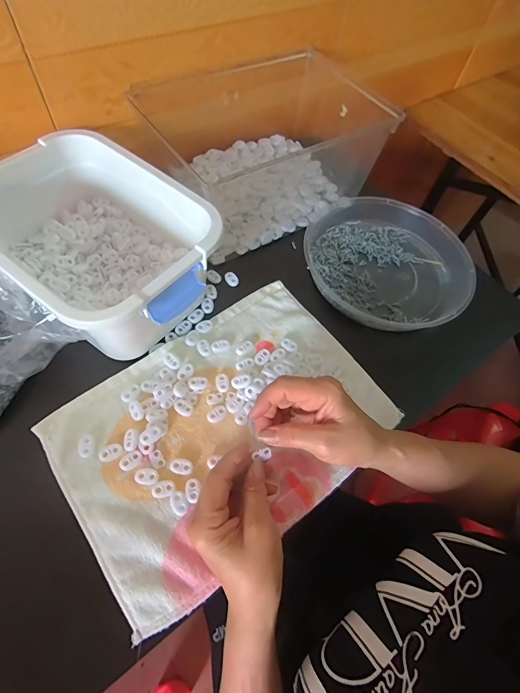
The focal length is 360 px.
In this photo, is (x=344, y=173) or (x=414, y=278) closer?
(x=414, y=278)

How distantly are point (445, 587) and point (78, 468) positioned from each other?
33.1 centimetres

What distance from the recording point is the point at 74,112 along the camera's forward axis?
42.5 cm

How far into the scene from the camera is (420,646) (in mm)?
244

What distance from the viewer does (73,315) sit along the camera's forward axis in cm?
29.8

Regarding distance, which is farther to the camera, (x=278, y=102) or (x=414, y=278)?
(x=278, y=102)

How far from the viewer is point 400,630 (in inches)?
10.32

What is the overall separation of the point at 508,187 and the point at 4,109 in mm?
835

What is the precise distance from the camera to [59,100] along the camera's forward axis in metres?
0.41

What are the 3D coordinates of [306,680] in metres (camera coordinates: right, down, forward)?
(0.035, 0.255, 0.273)

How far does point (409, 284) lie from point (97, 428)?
1.464 ft

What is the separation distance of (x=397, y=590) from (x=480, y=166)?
0.80m

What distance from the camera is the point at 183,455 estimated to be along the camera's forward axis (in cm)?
36.3

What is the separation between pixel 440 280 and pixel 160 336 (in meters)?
0.41

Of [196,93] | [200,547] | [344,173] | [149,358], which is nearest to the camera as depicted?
[200,547]

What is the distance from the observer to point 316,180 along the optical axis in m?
0.60

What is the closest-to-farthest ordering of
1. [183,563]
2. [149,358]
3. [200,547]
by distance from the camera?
[200,547] → [183,563] → [149,358]

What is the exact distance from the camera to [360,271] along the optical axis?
515mm

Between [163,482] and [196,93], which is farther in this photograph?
[196,93]

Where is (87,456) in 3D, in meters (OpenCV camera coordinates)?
(-0.170, 0.108, 0.351)

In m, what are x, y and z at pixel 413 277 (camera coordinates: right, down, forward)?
(0.224, -0.101, 0.523)

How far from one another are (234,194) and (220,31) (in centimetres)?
19.6

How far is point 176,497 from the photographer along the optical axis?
341 mm
